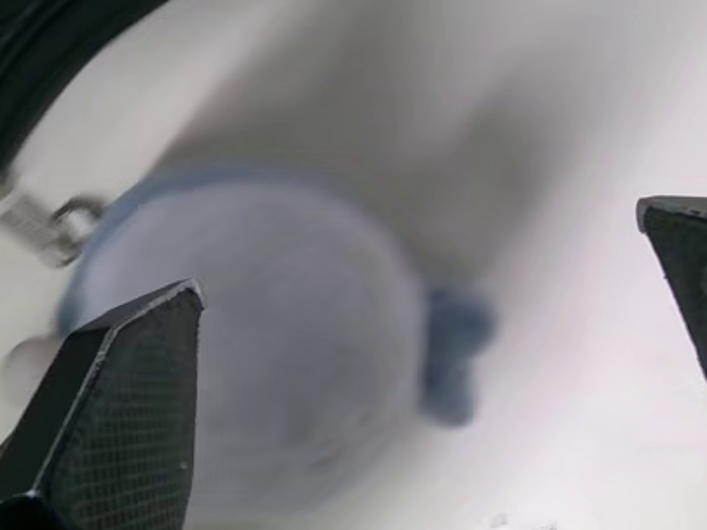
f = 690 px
Operator: Give me the difference in range between the spot at (81, 47) and the spot at (34, 408), the first being farther.
Robot: 11.0 centimeters.
Operator: Can you tell how far the spot at (498, 274) is from the camera?
Robot: 18.5 centimeters.
Operator: What's the range from the camera to the spot at (547, 14)?
Robot: 19.5 centimeters.
Operator: How far into the scene is the spot at (672, 225), counting from the camera?
Robot: 9.3 centimeters.
Operator: Roughly how much farther back than the spot at (86, 487) is the spot at (383, 138)?
Robot: 12.1 centimeters.
Operator: Please estimate how far the spot at (498, 274) lies from the spot at (81, 47).
Robot: 12.6 centimeters.
Operator: I'd like to know the distance between the spot at (547, 14) and the spot at (86, 487).
Robot: 17.9 centimeters.
